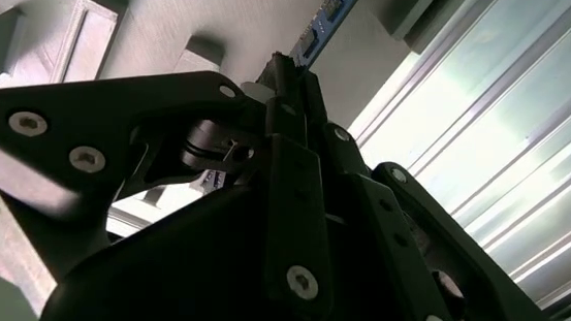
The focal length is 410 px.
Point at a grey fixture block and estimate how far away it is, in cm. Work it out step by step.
Position in the image: (99, 10)
Opposite edges: (68, 30), (110, 47)
Size in the image = √((110 − 68)² + (47 − 30)²) = 45 px
Physical size ≈ 1.8 cm
Distance = focal length × physical size ÷ size in the image = 410 × 1.8 ÷ 45 = 16.4 cm
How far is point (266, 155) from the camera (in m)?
0.10
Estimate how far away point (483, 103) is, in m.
0.20
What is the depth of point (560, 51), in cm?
18.9
